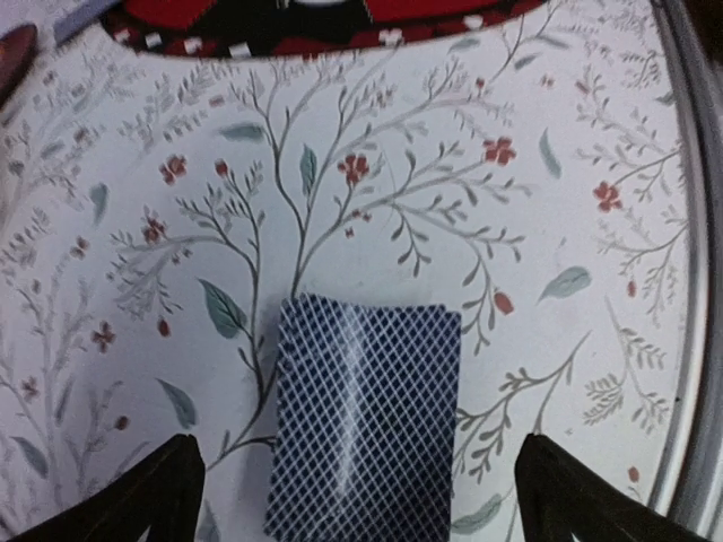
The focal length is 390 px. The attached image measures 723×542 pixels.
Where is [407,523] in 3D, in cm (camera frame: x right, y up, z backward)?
(1.7, -9.1, -11.5)

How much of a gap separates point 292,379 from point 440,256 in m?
0.079

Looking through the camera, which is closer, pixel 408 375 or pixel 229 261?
pixel 408 375

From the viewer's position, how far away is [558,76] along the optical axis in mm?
195

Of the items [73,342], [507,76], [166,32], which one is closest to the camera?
[73,342]

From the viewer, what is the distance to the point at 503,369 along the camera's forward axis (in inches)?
5.70

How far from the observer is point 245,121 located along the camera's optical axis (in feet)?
0.621

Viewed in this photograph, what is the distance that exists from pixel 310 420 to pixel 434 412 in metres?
0.044

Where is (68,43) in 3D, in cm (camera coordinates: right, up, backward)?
(-26.3, 20.2, -23.9)

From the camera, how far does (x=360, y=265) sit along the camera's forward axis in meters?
0.161

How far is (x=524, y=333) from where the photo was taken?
0.149m

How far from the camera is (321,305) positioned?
140 mm

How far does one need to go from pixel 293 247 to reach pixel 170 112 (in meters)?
0.121

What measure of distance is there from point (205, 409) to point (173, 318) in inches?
1.67

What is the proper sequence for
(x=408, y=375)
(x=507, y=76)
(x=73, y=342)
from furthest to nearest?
(x=507, y=76), (x=73, y=342), (x=408, y=375)

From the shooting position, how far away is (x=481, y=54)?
0.201m

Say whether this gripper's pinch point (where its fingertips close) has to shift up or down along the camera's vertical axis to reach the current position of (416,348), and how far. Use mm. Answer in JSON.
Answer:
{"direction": "up", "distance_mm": 22}

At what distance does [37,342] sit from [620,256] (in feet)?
0.994

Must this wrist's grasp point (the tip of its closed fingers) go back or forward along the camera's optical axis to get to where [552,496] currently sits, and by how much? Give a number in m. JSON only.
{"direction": "back", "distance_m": 0.022}

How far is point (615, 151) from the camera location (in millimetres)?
177

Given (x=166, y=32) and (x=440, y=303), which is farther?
(x=166, y=32)

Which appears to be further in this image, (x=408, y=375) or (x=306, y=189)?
(x=306, y=189)

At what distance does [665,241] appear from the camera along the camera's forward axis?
159 mm

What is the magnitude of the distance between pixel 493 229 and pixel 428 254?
32 mm

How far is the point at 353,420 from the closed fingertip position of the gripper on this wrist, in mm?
33

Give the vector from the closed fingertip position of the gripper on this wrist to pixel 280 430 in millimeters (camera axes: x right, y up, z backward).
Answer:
(-27, -5, -30)

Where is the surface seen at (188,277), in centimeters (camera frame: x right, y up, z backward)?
(-7.7, -0.5, -16.3)
